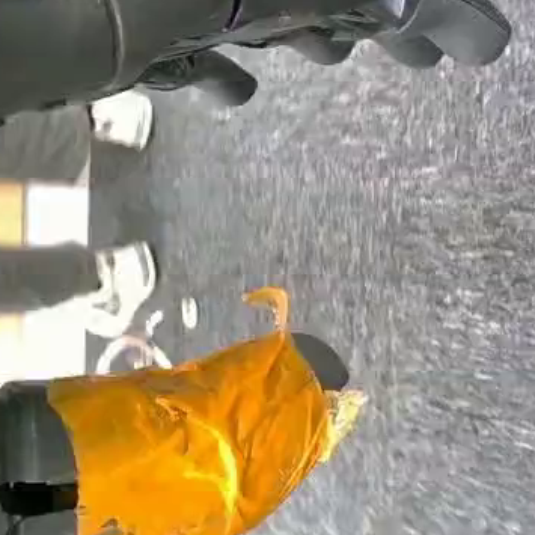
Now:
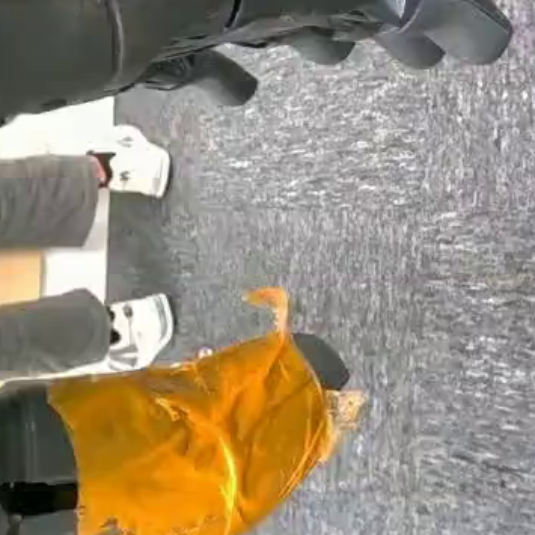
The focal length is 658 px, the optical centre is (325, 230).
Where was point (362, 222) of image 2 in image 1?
[344, 175]
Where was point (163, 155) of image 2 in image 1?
[146, 105]
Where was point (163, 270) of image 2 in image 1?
[146, 220]
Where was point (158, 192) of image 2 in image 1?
[141, 142]
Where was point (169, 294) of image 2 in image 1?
[152, 243]
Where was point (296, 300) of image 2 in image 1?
[279, 254]
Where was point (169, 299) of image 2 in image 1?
[152, 248]
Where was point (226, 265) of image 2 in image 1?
[209, 217]
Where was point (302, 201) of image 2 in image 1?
[284, 153]
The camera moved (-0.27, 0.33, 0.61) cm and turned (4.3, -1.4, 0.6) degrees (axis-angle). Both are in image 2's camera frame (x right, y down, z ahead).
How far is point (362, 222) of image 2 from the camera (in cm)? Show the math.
In image 1: (344, 175)
Lens distortion: small
With the camera's turn undone = (344, 175) rotated by (-4.3, 1.4, -0.6) degrees = (360, 224)
Shift in x = 360 − 362 = -2 px, too small to triangulate
Depth by eye ≈ 77.2 cm
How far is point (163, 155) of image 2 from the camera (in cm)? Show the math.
In image 1: (146, 105)
Lens distortion: small
With the camera's turn undone = (146, 105) rotated by (-4.3, 1.4, -0.6) degrees = (164, 158)
Shift in y = 158 − 155 = 3 px, too small to triangulate
Depth by eye ≈ 111.9 cm
